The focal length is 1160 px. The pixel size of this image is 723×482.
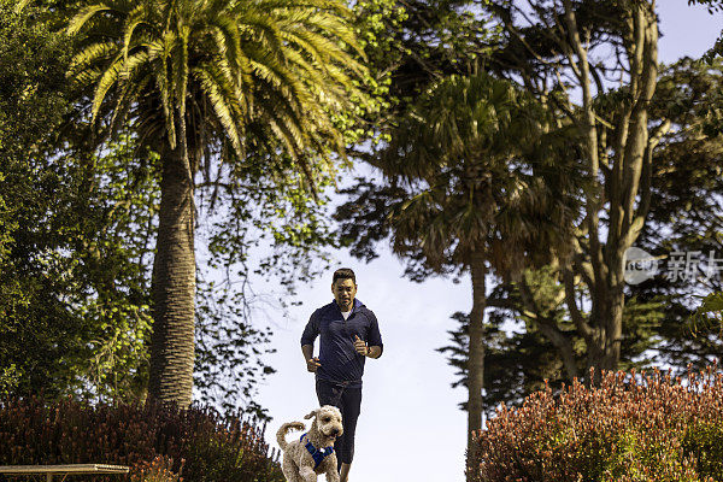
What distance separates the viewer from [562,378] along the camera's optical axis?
3533cm

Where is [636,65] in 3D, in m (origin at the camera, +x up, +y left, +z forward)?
(4.74, -7.44, 31.12)

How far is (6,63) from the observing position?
21216 millimetres

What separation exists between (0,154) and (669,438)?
12.9 meters

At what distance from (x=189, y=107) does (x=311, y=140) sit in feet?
7.63

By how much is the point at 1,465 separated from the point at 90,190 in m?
9.46

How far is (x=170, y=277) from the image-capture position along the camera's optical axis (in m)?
20.7

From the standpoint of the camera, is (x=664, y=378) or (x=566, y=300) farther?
(x=566, y=300)

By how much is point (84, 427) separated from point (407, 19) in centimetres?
1918

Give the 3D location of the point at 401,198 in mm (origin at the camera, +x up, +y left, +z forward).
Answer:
(1160, -1097, 31434)

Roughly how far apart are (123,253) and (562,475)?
13585 millimetres

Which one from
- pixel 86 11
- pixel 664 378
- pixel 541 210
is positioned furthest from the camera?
pixel 541 210

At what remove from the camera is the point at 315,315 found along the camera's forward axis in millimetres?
13181

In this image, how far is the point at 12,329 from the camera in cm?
2004

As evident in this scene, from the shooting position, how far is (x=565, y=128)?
1154 inches

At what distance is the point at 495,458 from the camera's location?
586 inches

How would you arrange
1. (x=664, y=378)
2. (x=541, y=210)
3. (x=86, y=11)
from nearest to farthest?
1. (x=664, y=378)
2. (x=86, y=11)
3. (x=541, y=210)

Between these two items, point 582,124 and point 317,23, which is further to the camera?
point 582,124

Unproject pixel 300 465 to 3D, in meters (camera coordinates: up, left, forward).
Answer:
(-2.19, 0.59, 11.29)

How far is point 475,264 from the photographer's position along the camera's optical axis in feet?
95.5

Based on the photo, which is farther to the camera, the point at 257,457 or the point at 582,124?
the point at 582,124

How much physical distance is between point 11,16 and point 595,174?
16.0 meters

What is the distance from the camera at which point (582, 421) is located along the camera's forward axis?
14025mm
